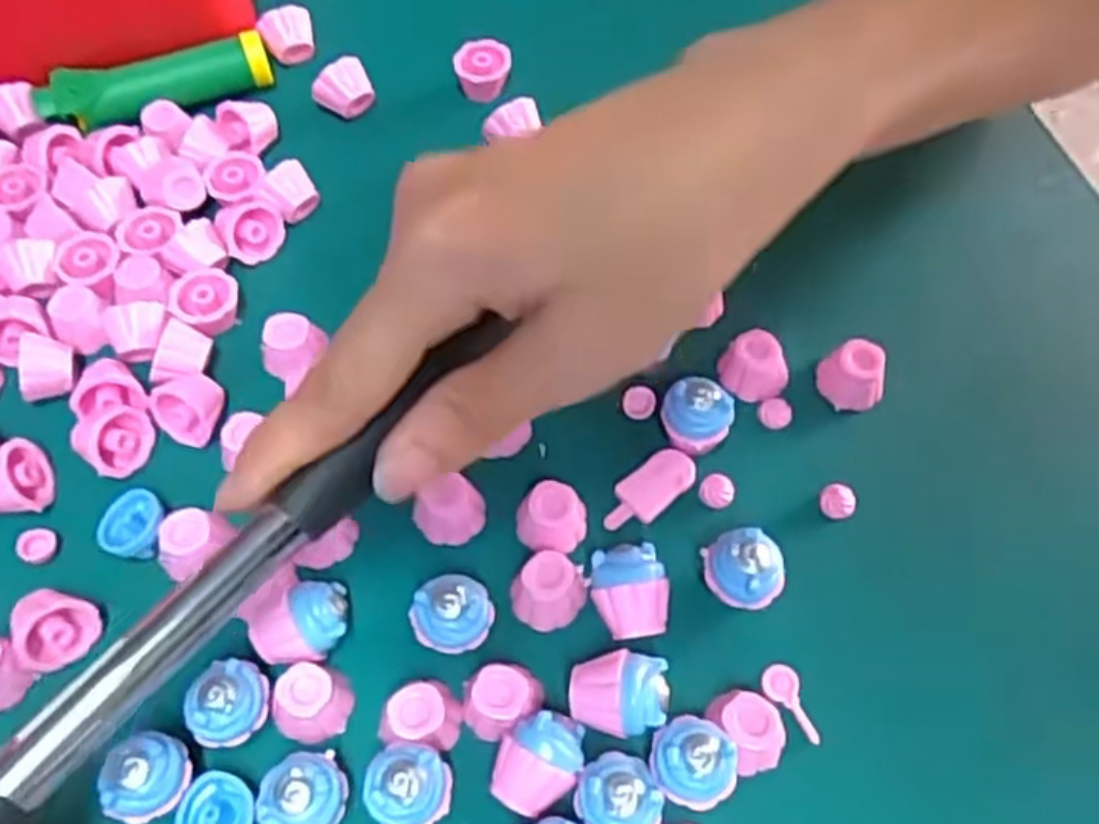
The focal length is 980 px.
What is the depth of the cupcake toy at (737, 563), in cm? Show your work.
Endpoints: (702, 567), (785, 567)
Physical span ≈ 2.2 cm
Span in the image = 785 - 702 = 83 px
Depth = focal length × physical span / span in the image = 980 × 2.2 / 83 = 26.0 cm
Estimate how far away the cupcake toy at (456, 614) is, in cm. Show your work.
Endpoints: (407, 614), (495, 614)
Physical span ≈ 2.3 cm
Span in the image = 495 - 407 = 88 px
Depth = focal length × physical span / span in the image = 980 × 2.3 / 88 = 25.6 cm
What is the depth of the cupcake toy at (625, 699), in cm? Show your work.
Endpoints: (568, 693), (669, 693)
Physical span ≈ 2.6 cm
Span in the image = 669 - 568 = 101 px
Depth = focal length × physical span / span in the image = 980 × 2.6 / 101 = 25.2 cm
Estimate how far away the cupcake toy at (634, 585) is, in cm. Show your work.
Endpoints: (629, 544), (629, 640)
Physical span ≈ 2.6 cm
Span in the image = 640 - 544 = 96 px
Depth = focal length × physical span / span in the image = 980 × 2.6 / 96 = 26.5 cm
